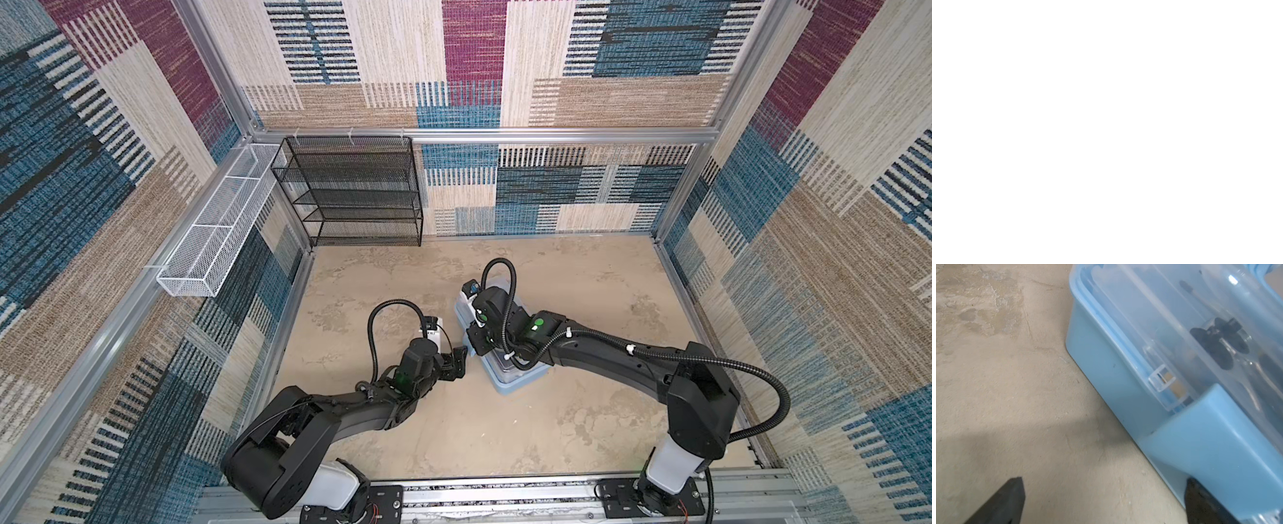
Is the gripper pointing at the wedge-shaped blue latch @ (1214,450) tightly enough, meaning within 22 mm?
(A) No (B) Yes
(A)
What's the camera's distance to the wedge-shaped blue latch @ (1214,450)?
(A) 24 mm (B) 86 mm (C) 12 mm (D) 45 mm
(B)
